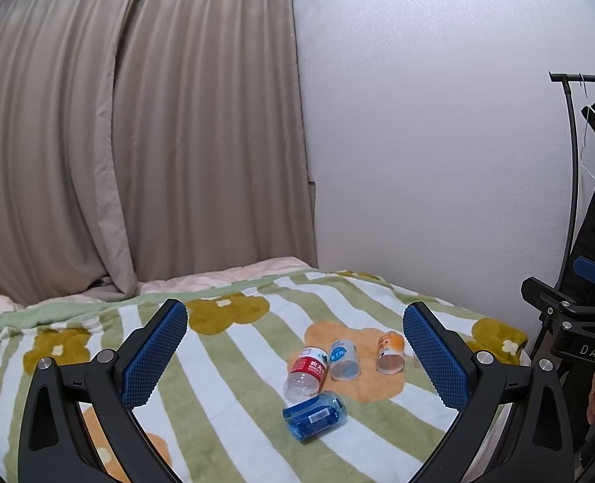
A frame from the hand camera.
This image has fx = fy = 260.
Tell me if the orange cup near (x=391, y=352) is farther away than the dark blue cup near (x=314, y=416).
[A] Yes [B] No
A
What's the range from the camera to the beige curtain near (x=130, y=140)?
[A] 538mm [B] 858mm
B
For this image, determine the depth of the white wall near (x=422, y=161).
[A] 462mm [B] 799mm [C] 267mm
B
camera to the spot at (x=353, y=12) distance pls
[A] 825mm [B] 1377mm
A
distance from the orange cup near (x=391, y=352) to the dark blue cup near (x=314, y=416)?
[A] 302mm [B] 206mm
B
Tell me how far into the scene the striped flower blanket near (x=230, y=423) sits, measured from the camera.
[A] 77mm [B] 164mm [C] 745mm [D] 350mm
D
How far is the spot at (x=276, y=54) from where the picture was taken?
[A] 1158mm [B] 624mm [C] 336mm [D] 181mm
A
What's the range from the camera to the red-labelled cup near (x=306, y=373)?
[A] 261mm [B] 98mm [C] 425mm [D] 160mm
C
